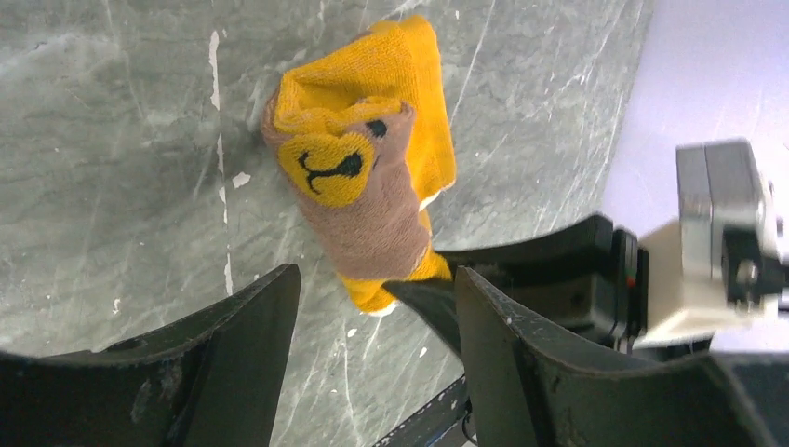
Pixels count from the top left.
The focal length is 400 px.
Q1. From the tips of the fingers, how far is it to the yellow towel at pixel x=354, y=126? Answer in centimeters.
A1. The straight-line distance between the gripper tips and the yellow towel is 6.1 centimetres.

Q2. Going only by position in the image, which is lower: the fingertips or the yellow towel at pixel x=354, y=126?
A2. The fingertips are lower in the image.

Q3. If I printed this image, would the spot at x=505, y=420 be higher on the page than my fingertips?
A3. No.

